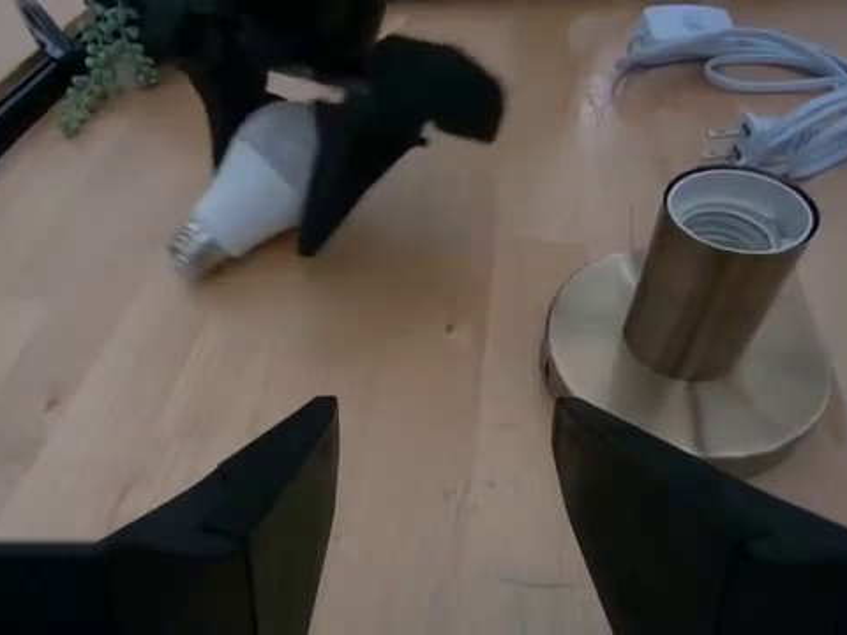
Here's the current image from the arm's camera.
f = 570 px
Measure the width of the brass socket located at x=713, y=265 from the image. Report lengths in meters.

0.038 m

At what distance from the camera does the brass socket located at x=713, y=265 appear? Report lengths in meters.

0.160 m

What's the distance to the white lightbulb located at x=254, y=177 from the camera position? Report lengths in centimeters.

27.1 cm

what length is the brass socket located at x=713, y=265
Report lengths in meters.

0.071 m

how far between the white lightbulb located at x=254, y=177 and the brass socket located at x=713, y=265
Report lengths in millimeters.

198 mm

